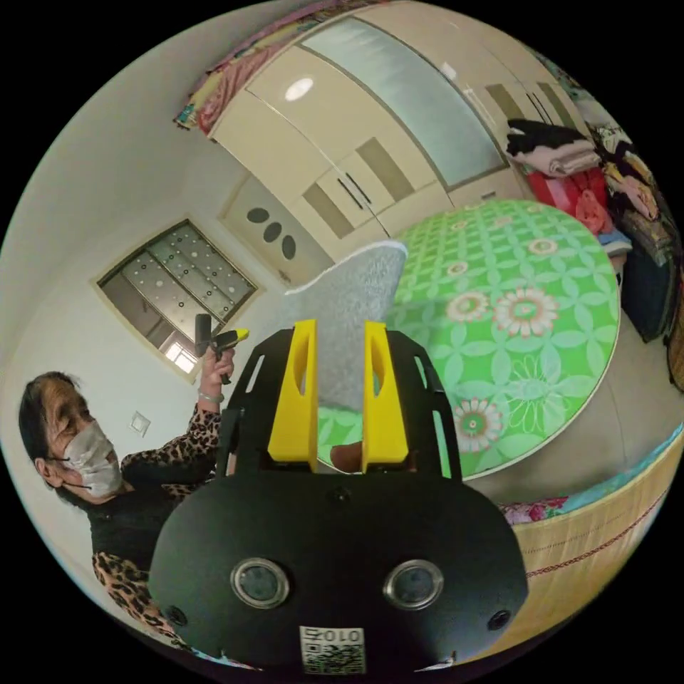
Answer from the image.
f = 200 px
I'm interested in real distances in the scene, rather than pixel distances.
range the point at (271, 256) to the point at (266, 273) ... 26 centimetres
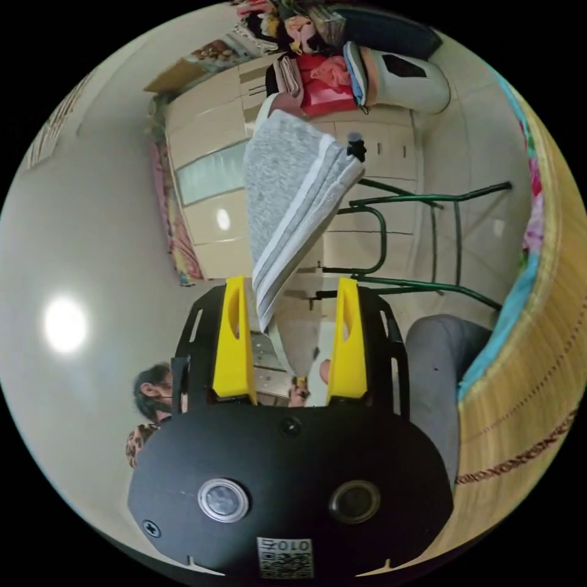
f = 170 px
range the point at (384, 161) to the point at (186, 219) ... 201 centimetres
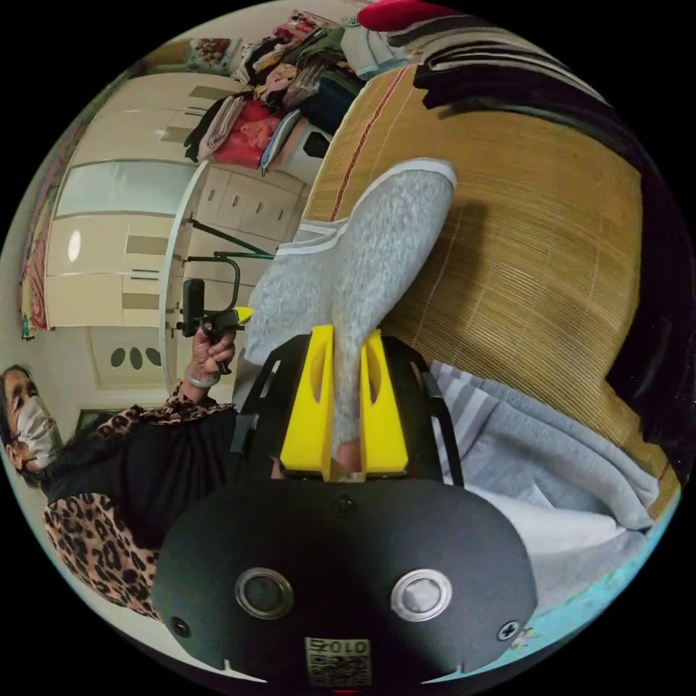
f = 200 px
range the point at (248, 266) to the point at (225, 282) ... 23 centimetres
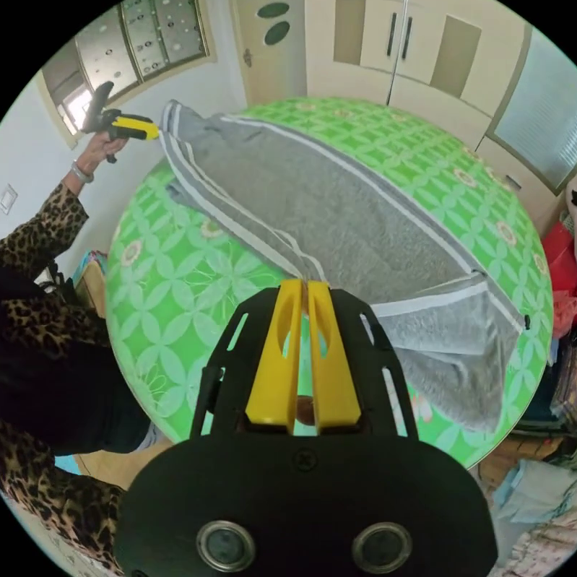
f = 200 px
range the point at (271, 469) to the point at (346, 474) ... 2 centimetres
